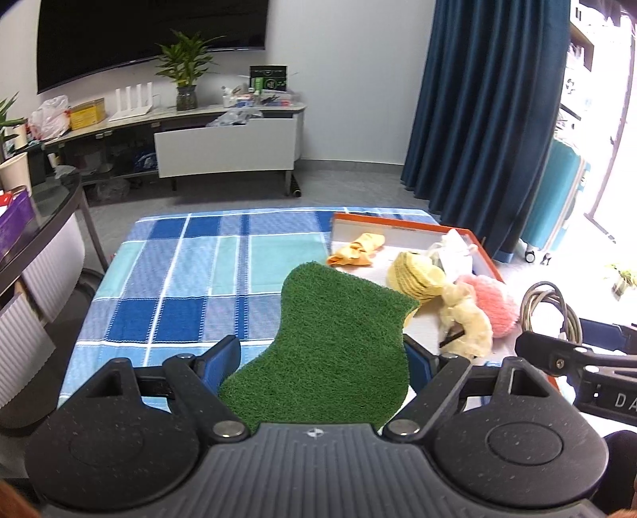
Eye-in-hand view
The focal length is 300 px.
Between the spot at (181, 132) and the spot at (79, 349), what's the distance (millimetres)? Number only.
1046

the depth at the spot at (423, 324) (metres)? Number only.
0.341

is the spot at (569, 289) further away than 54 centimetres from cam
yes

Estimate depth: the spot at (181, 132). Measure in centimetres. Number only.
101.9

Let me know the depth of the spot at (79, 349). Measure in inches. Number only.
10.1

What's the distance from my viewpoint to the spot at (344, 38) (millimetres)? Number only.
1239

